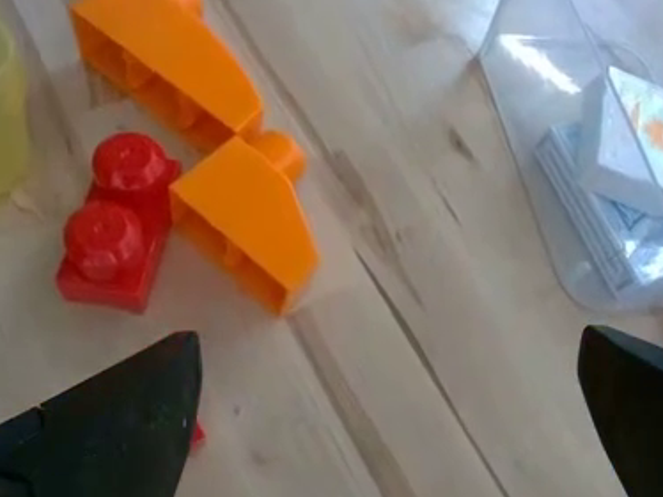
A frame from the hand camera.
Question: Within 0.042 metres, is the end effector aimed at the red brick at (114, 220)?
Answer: No

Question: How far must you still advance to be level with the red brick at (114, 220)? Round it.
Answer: Roughly 0.10 metres.

